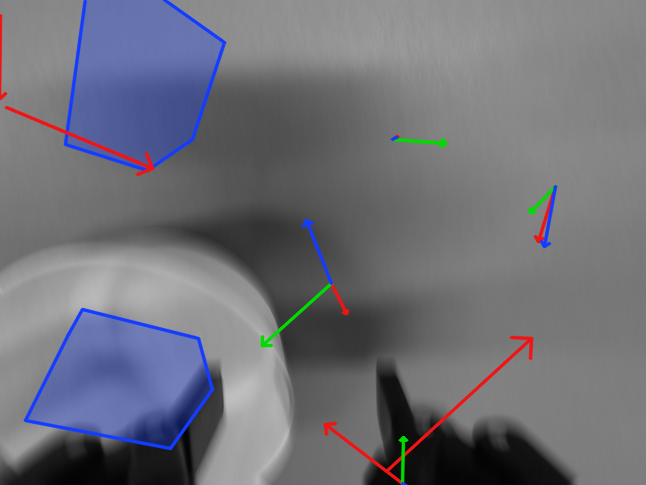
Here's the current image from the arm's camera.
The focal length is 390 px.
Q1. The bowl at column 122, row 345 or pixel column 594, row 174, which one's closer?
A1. pixel column 594, row 174

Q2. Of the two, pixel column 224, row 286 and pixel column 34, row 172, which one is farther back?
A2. pixel column 34, row 172

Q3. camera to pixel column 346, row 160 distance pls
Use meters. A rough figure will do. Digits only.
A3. 0.15

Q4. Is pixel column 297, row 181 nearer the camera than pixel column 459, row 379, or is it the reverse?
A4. pixel column 297, row 181

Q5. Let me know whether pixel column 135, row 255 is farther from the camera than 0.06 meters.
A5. yes

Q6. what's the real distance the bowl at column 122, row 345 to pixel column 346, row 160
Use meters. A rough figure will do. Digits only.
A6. 0.14

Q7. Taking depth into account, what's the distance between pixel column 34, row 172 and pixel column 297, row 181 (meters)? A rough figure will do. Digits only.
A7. 0.11

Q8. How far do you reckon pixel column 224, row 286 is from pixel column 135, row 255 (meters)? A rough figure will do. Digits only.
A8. 0.03

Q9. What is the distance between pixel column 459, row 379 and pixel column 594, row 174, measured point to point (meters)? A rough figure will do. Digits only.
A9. 0.11

